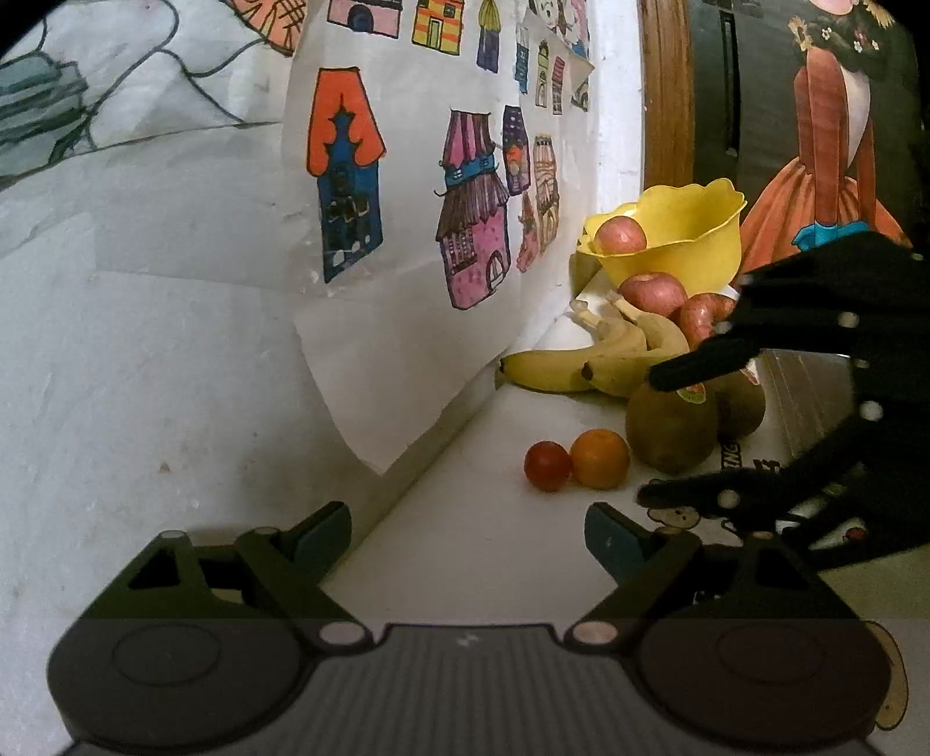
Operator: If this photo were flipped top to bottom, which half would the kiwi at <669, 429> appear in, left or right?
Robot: Right
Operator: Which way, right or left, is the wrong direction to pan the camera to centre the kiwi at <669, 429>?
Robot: Left
